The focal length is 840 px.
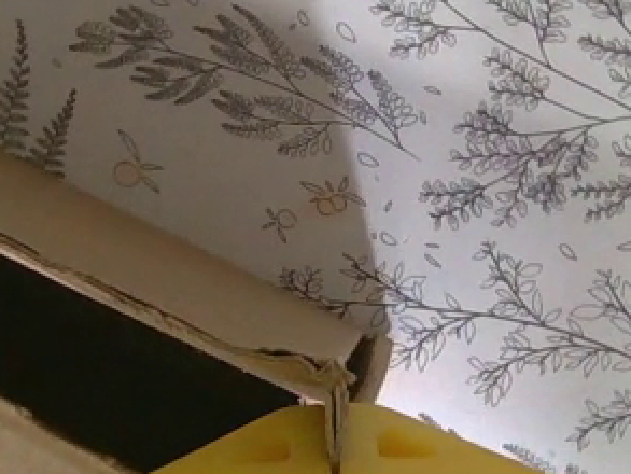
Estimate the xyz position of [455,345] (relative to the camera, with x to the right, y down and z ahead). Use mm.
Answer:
(41, 31, 249)

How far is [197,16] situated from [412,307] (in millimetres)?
106

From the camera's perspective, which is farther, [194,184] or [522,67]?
[194,184]

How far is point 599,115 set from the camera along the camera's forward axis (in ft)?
0.734

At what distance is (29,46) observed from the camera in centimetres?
25.8

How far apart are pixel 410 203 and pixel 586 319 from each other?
0.192 feet

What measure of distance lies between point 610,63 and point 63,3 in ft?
0.531

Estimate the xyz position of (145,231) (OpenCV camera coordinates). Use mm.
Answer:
(-51, -2, 256)

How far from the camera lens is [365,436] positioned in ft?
0.279

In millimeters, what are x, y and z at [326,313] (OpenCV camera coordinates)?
(3, 22, 251)

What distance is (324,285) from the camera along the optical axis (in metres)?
0.254

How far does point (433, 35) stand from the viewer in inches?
9.01

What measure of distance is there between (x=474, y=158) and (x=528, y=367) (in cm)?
6.2

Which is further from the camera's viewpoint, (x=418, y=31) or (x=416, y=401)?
(x=416, y=401)

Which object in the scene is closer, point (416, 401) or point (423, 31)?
point (423, 31)

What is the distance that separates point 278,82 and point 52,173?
0.263ft

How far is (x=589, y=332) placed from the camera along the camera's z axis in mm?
239

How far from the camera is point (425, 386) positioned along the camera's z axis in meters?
0.254

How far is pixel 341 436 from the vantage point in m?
0.084

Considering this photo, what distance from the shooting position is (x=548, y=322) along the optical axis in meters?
0.241

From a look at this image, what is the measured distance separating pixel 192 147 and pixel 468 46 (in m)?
0.087
